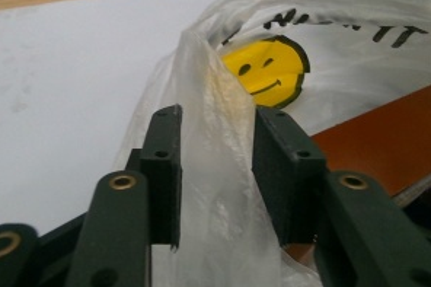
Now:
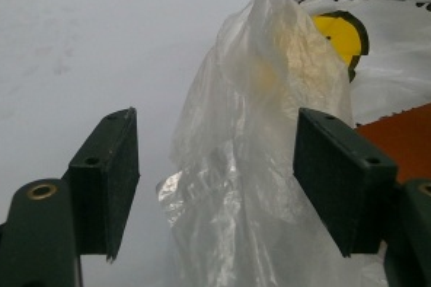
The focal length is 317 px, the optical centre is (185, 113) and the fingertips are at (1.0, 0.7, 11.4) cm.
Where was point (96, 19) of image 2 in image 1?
[55, 54]
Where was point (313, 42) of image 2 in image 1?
[223, 81]
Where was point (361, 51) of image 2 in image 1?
[304, 69]
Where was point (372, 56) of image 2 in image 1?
[315, 72]
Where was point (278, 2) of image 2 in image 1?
[195, 46]
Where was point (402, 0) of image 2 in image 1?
[326, 24]
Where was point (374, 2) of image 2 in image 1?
[304, 26]
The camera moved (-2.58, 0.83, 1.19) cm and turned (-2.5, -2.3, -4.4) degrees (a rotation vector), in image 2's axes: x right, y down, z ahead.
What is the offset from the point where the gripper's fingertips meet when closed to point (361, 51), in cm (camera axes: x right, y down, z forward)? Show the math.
Same point in image 1: (304, 69)
Lens distortion: small
Without the rotation = (304, 69) rotated by (2.5, 2.3, 4.4) degrees = (323, 64)
Parallax in x = 323 - 361 = -38 px
Pixels from centre = 323 - 185 = 138 px
Depth = (focal length * move right - pixels from centre * move ahead) / parallax = (317 * (-2.58) - 138 * 1.19) / (-38) = (-817.86 - 164.22) / (-38) = -982.08 / (-38) = 25.8 cm
Right of the camera ~ 14.5 cm
Down from the camera ~ -5.1 cm
From the fingertips = (right, down, depth) - fingertips = (14.5, -5.1, 25.8) - (1.0, 0.7, 11.4) = (13.5, -5.8, 14.4) cm
Would closing now pinch that exact spot? no
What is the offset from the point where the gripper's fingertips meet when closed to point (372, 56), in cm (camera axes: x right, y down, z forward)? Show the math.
Same point in image 1: (315, 72)
Lens distortion: small
Without the rotation = (315, 72) rotated by (2.5, 2.3, 4.4) degrees = (334, 68)
Parallax in x = 334 - 372 = -38 px
Pixels from centre = 334 - 185 = 149 px
Depth = (focal length * move right - pixels from centre * move ahead) / parallax = (317 * (-2.58) - 149 * 1.19) / (-38) = (-817.86 - 177.31) / (-38) = -995.17 / (-38) = 26.2 cm
Right of the camera ~ 15.6 cm
Down from the camera ~ -4.8 cm
From the fingertips = (right, down, depth) - fingertips = (15.6, -4.8, 26.2) - (1.0, 0.7, 11.4) = (14.6, -5.5, 14.8) cm
Would closing now pinch that exact spot? no
